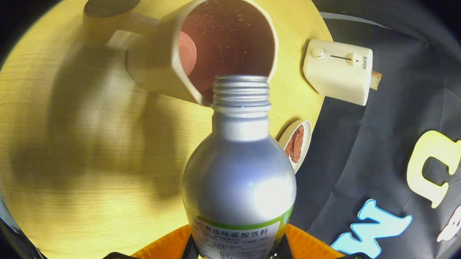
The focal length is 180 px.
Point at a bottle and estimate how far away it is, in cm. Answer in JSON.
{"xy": [239, 177], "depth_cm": 7.4}
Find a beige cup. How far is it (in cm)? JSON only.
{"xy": [229, 41], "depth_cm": 13.9}
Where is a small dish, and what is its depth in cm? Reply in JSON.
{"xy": [289, 131], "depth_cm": 38.8}
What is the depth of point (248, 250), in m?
0.09
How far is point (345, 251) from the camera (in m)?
0.55
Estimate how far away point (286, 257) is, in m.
0.09
